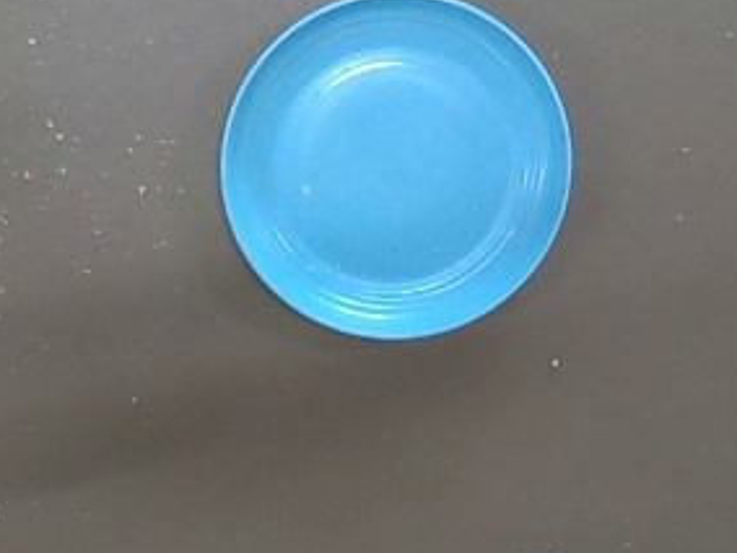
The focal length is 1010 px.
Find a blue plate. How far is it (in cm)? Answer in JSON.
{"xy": [395, 157], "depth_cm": 58.3}
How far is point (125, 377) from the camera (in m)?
0.604
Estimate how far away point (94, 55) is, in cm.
57.5
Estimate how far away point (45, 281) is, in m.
0.594
